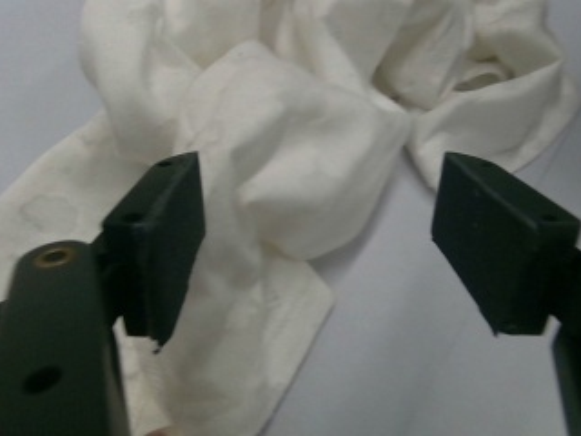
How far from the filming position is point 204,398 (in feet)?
0.443

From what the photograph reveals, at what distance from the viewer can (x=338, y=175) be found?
0.147 metres

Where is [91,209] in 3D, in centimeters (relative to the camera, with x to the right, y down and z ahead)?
(-8.2, -0.3, 16.4)

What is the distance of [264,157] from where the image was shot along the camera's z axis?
0.126 m

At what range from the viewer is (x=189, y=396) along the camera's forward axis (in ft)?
0.437

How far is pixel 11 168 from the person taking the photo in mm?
167

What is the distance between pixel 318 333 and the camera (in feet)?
0.505

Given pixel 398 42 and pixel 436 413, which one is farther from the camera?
pixel 398 42

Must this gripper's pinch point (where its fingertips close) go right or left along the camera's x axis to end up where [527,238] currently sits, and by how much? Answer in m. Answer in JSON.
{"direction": "right", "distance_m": 0.039}

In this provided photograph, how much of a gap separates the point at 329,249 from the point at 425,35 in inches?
4.54

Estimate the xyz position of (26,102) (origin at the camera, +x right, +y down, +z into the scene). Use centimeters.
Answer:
(-12.3, -5.4, 18.3)

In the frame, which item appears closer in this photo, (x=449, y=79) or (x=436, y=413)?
(x=436, y=413)

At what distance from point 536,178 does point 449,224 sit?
14.2 centimetres

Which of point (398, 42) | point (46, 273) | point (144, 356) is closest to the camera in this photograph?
point (46, 273)

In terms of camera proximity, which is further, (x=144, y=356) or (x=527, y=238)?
(x=144, y=356)

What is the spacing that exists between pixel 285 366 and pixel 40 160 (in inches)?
5.13

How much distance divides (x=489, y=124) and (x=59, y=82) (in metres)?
0.216

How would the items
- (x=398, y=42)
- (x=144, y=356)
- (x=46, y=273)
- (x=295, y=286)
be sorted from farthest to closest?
1. (x=398, y=42)
2. (x=295, y=286)
3. (x=144, y=356)
4. (x=46, y=273)

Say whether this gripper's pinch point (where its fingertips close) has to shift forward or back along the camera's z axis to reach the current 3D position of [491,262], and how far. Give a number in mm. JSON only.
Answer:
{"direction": "back", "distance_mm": 25}

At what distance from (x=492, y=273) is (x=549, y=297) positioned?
11 mm

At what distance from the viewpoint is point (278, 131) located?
12.9 centimetres

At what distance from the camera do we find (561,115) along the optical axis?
0.232 metres

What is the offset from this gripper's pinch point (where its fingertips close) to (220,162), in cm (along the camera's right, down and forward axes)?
(-2.6, -1.2, 0.7)

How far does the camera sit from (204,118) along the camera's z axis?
12.2 cm

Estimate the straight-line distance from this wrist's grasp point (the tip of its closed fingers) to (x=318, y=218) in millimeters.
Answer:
43

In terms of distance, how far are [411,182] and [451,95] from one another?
0.049 m

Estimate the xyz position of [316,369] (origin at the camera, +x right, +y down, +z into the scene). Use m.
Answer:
(0.010, 0.057, 0.148)
